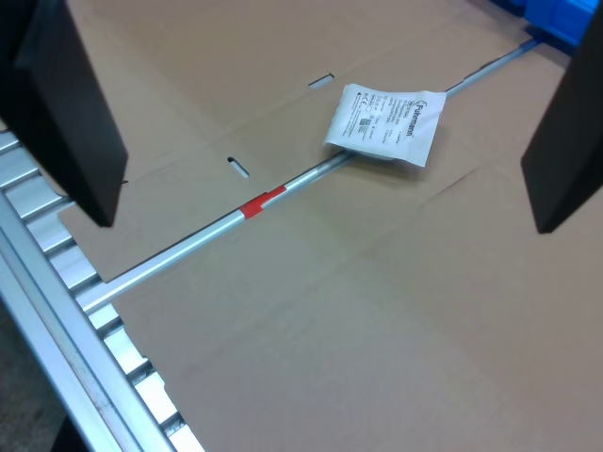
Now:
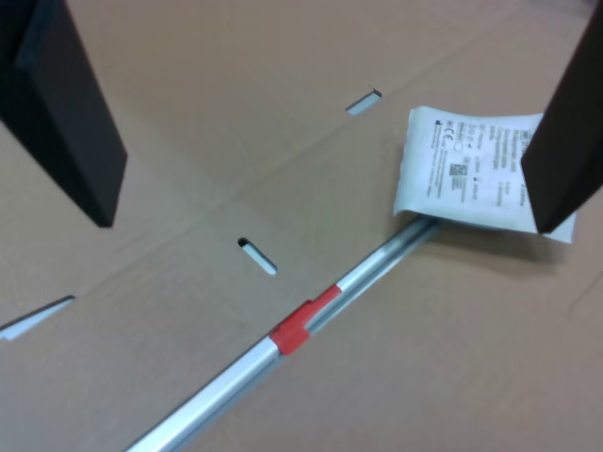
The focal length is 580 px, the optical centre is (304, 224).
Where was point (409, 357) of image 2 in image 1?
[319, 224]
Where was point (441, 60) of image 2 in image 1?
[379, 56]
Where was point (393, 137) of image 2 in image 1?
[336, 103]
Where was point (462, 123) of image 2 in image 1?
[373, 95]
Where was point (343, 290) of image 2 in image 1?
[288, 189]
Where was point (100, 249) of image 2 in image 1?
[144, 157]
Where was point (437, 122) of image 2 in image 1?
[358, 93]
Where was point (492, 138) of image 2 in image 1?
[390, 105]
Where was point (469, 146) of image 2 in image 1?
[375, 108]
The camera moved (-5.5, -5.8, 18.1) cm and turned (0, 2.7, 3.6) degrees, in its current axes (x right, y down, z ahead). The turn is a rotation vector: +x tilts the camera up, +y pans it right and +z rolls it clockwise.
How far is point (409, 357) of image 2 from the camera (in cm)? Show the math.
In image 1: (319, 224)
Lens distortion: small
Corrected for the turn = (319, 224) rotated by (0, -2.7, -3.6) degrees = (292, 224)
Parallax in y = 224 - 357 = -133 px
Pixels from centre = 224 - 224 = 0 px
Depth = (focal length * move down - pixels from centre * move ahead) / parallax = (580 * (-5.8) - 0 * 18.1) / (-133) = (-3364 - 0) / (-133) = -3364 / (-133) = 25.3 cm
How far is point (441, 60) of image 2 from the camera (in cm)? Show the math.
In image 1: (379, 56)
Lens distortion: small
Corrected for the turn = (379, 56) rotated by (0, -2.7, -3.6) degrees = (341, 53)
Parallax in x = 341 - 441 = -100 px
Pixels from centre = 341 - 304 = 37 px
Depth = (focal length * move right - pixels from centre * move ahead) / parallax = (580 * (-5.5) - 37 * 18.1) / (-100) = (-3190 - 669.7) / (-100) = -3859.7 / (-100) = 38.6 cm
